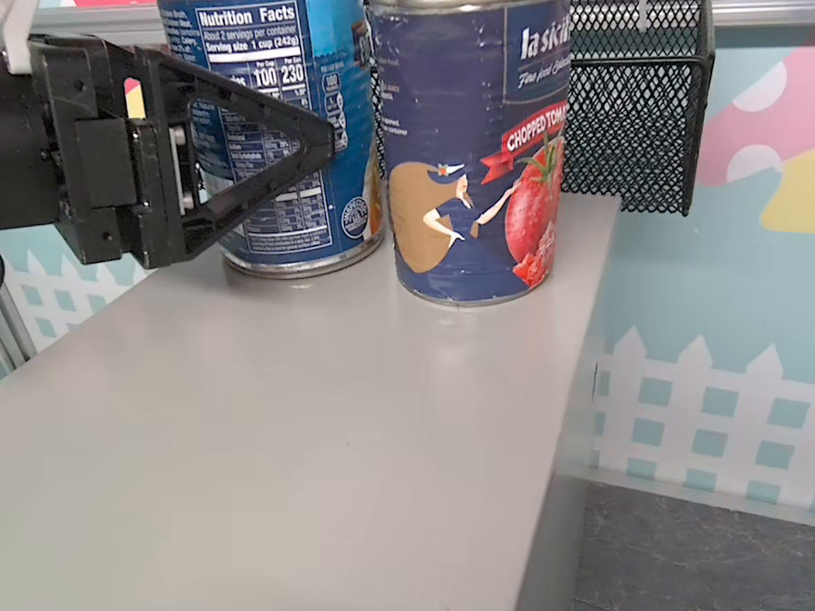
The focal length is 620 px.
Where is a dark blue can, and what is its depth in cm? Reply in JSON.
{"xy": [471, 36], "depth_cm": 20.2}
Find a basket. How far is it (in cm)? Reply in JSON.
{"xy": [642, 21], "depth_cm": 43.2}
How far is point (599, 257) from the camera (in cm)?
28.6
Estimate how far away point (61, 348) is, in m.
0.25
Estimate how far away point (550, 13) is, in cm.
21.0
